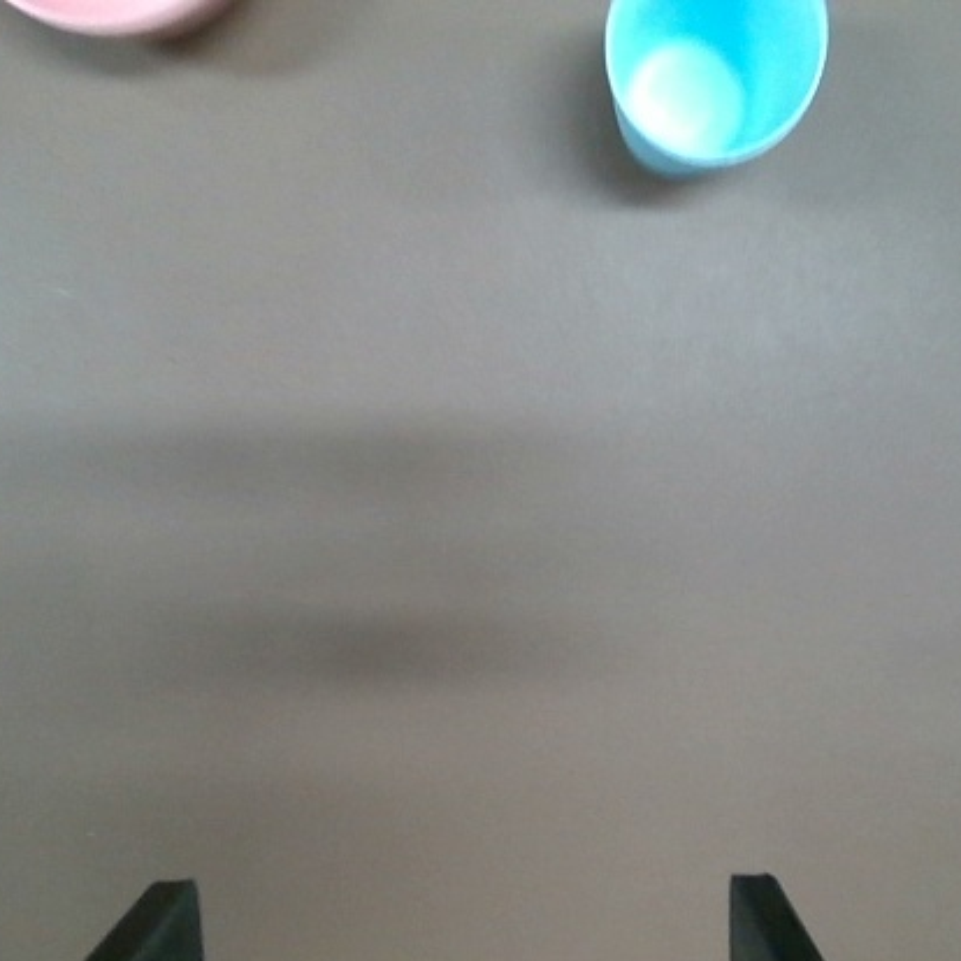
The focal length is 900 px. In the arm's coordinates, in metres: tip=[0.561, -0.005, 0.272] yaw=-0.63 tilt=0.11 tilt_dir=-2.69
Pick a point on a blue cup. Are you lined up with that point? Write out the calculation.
Blue cup: pixel (716, 80)
Going straight down, the gripper lands at: (528, 563)
Offset right in the picture ≈ 0.084 m
Offset up in the picture ≈ 0.216 m
Picture right, in the arm's axes = (cos(yaw), sin(yaw)) = (cos(-0.63), sin(-0.63)) = (0.808, -0.589)
Picture up, in the arm's axes = (-sin(yaw), cos(yaw)) = (0.589, 0.808)
Move = offset right × picture right + offset up × picture up = 0.084 × (0.808, -0.589) + 0.216 × (0.589, 0.808) = (0.195, 0.125) m
New position = tip + move = (0.561, -0.005) + (0.195, 0.125) = (0.756, 0.120) m
Length of the move = √(0.195² + 0.125²) = 0.232 m
Lined up (within 0.02 m)? 0.232 ≥ 0.02, so no
